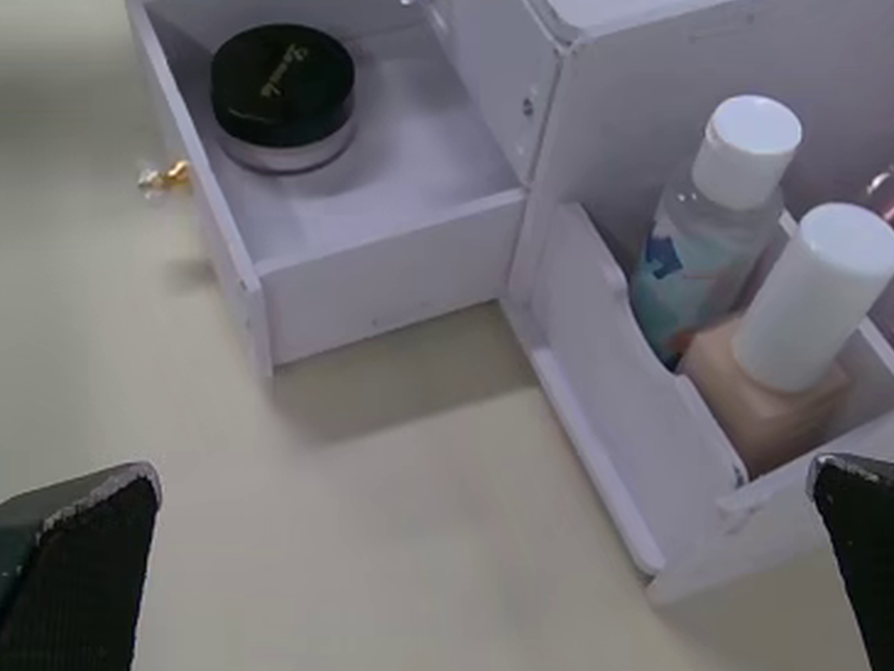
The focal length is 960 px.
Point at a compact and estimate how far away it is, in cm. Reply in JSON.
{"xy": [285, 79], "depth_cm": 34.5}
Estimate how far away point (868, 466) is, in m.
0.10
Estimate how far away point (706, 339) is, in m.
0.26
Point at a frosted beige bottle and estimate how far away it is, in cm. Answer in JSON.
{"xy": [762, 368], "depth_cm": 24.9}
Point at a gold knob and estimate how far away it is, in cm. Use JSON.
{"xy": [160, 179], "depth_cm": 33.4}
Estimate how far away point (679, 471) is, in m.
0.27
